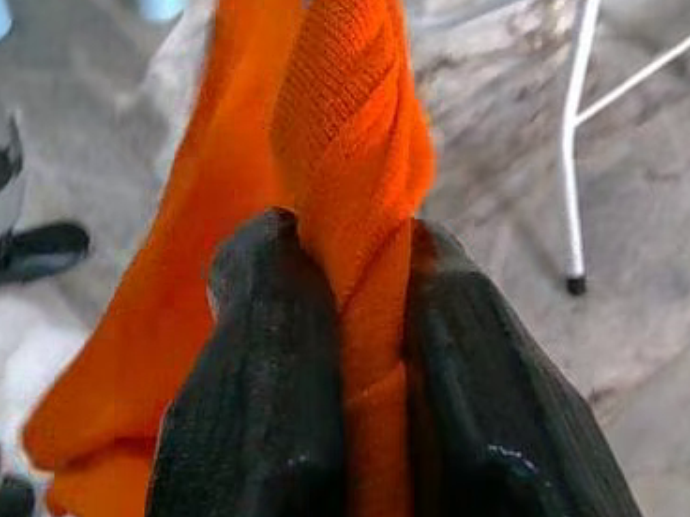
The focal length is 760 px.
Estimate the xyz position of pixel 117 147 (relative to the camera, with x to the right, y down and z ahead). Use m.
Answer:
(-0.323, -0.158, 1.052)

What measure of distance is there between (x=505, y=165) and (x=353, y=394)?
1145 millimetres

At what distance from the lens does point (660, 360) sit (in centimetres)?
110.8

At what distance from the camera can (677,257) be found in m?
1.180

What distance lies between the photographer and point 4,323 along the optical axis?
3.061 feet

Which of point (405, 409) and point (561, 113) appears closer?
point (405, 409)

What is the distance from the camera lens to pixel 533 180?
1.177 metres

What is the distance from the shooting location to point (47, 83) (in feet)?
3.496

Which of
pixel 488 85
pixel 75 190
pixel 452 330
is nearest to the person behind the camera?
pixel 452 330

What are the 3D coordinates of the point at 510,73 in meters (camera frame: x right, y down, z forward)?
(0.269, -0.302, 1.248)

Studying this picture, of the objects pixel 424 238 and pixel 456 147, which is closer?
pixel 424 238

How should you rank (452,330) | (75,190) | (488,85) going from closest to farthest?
(452,330) < (75,190) < (488,85)

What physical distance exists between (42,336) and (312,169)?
0.946 meters

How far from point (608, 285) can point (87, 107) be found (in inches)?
31.37

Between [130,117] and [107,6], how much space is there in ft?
0.665

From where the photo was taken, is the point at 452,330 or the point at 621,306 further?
the point at 621,306

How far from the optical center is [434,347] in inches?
2.59

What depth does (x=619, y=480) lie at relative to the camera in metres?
0.063

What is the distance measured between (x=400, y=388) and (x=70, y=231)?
0.963 m

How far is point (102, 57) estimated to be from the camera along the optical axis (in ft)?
3.611

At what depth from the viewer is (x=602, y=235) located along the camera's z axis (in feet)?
3.829

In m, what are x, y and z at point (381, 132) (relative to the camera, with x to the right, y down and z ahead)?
(0.003, -0.012, 0.074)
